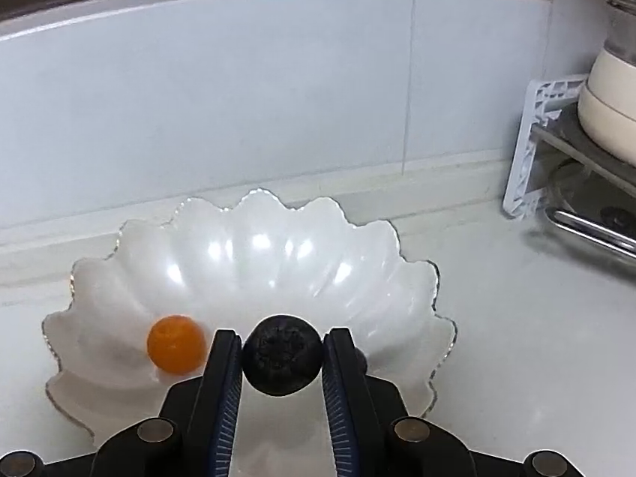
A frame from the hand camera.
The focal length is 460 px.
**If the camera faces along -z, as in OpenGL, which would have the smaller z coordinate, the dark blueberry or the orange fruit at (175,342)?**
the orange fruit

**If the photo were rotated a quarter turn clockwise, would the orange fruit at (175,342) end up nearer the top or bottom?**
top

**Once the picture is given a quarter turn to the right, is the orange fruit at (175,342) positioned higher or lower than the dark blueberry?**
higher

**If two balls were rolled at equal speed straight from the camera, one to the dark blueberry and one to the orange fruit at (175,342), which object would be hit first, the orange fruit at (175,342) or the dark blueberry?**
the dark blueberry

